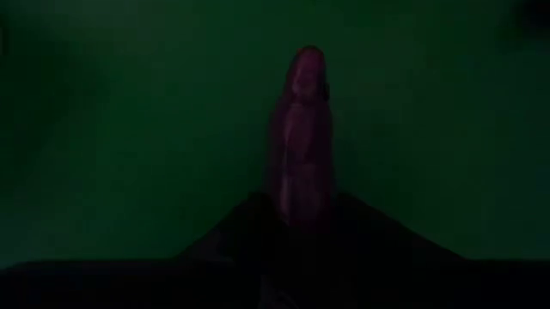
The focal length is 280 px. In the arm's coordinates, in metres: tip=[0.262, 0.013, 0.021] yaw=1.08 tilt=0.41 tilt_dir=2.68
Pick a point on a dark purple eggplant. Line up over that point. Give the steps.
Dark purple eggplant: pixel (300, 147)
Spot straight below the gripper: (302, 205)
Offset right in the picture ≈ -0.001 m
Offset up in the picture ≈ 0.022 m
Picture right, in the arm's axes = (cos(yaw), sin(yaw)) = (cos(1.08), sin(1.08)) = (0.471, 0.882)
Picture up, in the arm's axes = (-sin(yaw), cos(yaw)) = (-0.882, 0.471)
Move = offset right × picture right + offset up × picture up = -0.001 × (0.471, 0.882) + 0.022 × (-0.882, 0.471) = (-0.020, 0.009) m
New position = tip + move = (0.262, 0.013) + (-0.020, 0.009) = (0.242, 0.022) m
Length of the move = √((-0.020)² + 0.009²) = 0.022 m
Lined up already (within 0.02 m)? 0.022 ≥ 0.02, so no
